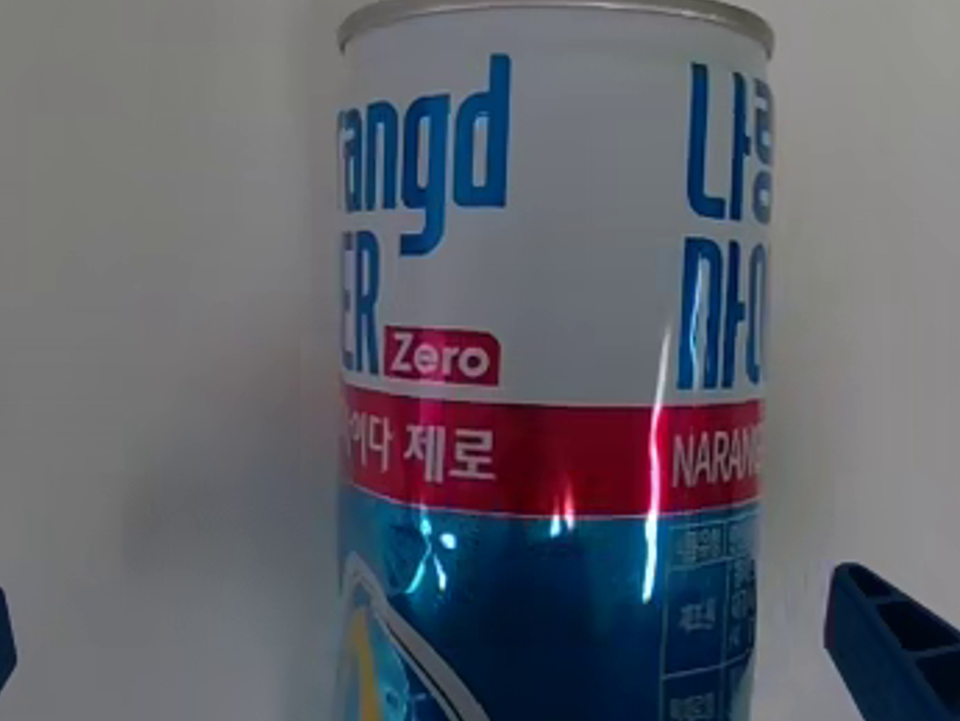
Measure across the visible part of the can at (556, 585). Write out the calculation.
True span ≈ 4.7 cm
Edge pixels: (340, 579), (755, 592)
Span in pixels = √((755 − 340)² + (592 − 579)²) = 415 px
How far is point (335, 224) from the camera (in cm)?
15.9
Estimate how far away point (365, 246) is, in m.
0.12
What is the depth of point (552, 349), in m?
0.11
